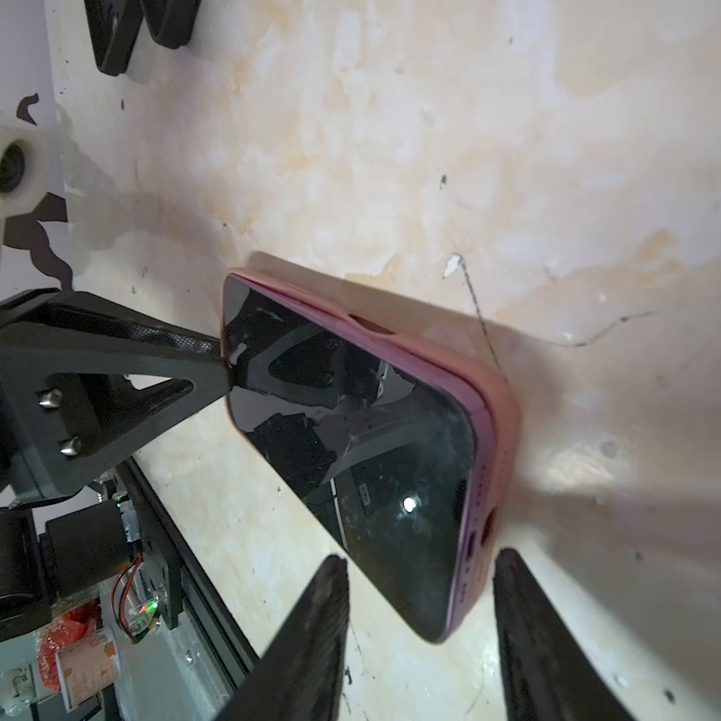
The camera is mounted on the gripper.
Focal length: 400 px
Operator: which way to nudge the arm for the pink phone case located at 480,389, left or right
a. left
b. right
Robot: b. right
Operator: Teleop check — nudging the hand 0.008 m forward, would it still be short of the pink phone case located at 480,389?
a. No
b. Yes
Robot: b. Yes
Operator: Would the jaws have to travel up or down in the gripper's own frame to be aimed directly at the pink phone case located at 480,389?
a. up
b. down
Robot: a. up
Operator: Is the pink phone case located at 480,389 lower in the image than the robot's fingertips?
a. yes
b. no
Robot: b. no
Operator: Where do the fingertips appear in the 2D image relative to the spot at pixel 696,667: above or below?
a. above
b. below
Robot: a. above
